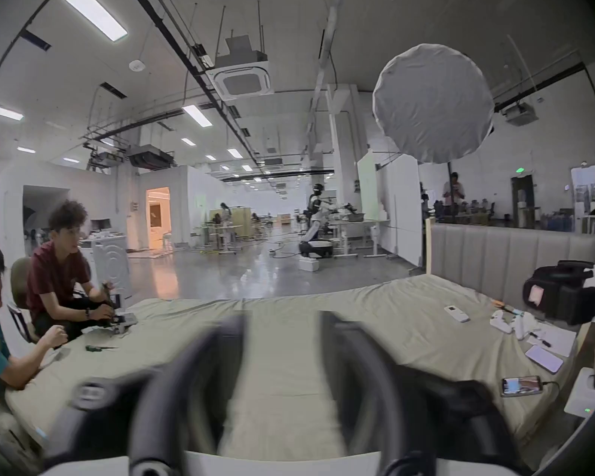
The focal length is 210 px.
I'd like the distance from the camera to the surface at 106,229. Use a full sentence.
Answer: The surface at 106,229 has a depth from the camera of 5187 mm.
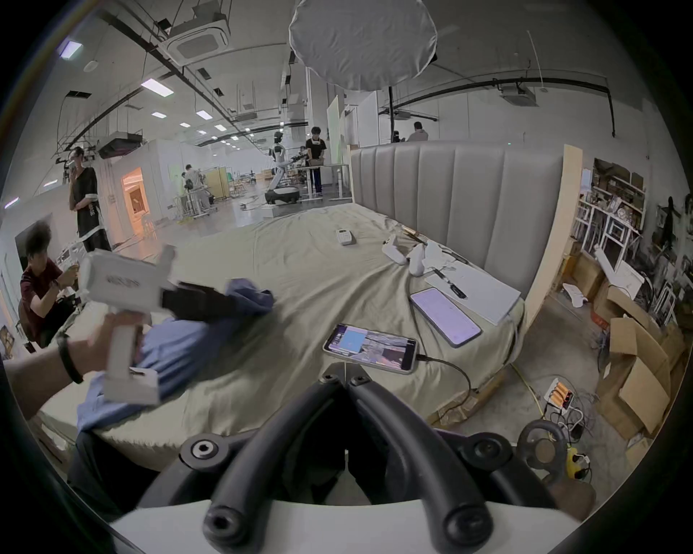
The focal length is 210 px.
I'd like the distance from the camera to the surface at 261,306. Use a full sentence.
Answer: The surface at 261,306 has a depth from the camera of 380 mm.
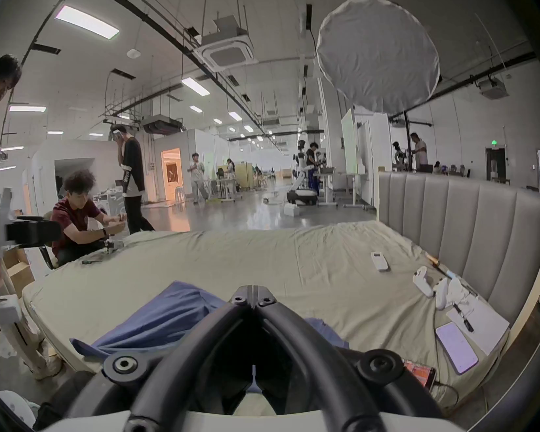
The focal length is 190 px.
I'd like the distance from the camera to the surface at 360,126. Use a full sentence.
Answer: The surface at 360,126 has a depth from the camera of 3610 mm.
